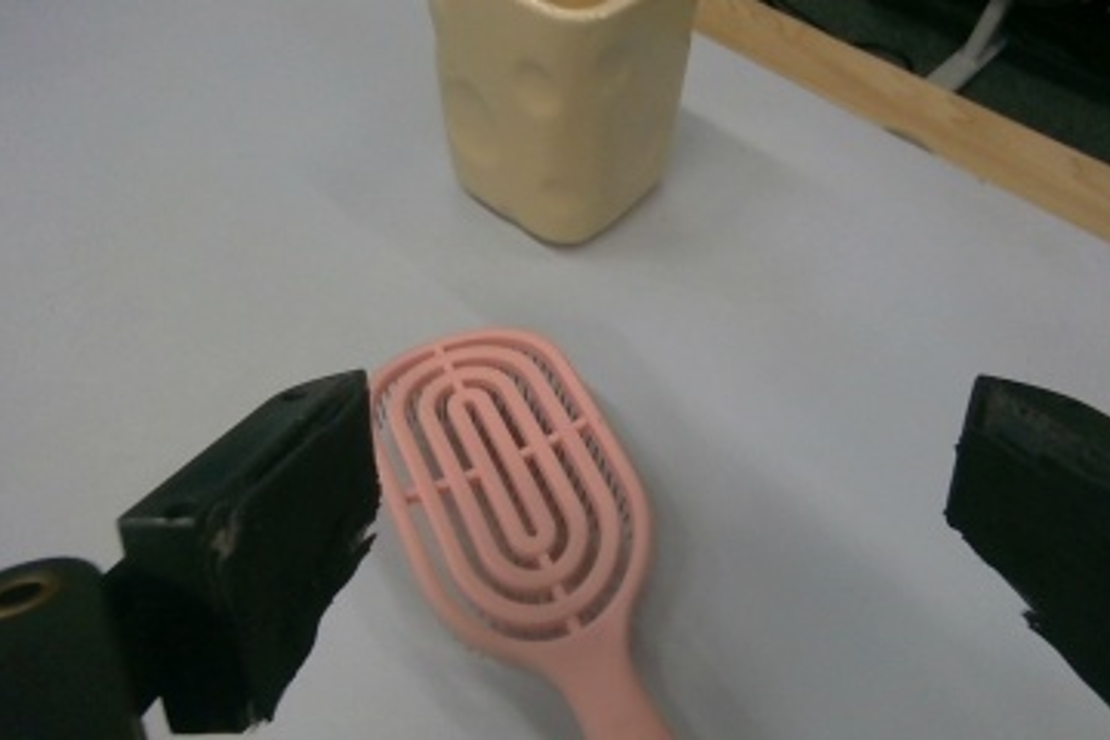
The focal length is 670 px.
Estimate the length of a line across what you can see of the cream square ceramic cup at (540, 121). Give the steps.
Physical size: about 9.6 cm
Edge pixels: (445, 121), (673, 121)
Size in the image = 673 - 445 = 228 px
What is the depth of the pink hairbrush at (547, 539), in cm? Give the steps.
Physical size: about 6.8 cm
Edge pixels: (421, 582), (646, 507)
Size in the image = sqrt((646 - 421)^2 + (582 - 507)^2) = 237 px
Depth = focal length * physical size / size in the image = 670 * 6.8 / 237 = 19.2 cm
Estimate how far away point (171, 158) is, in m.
0.32
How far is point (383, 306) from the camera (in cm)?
28.1
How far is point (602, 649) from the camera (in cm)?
19.0
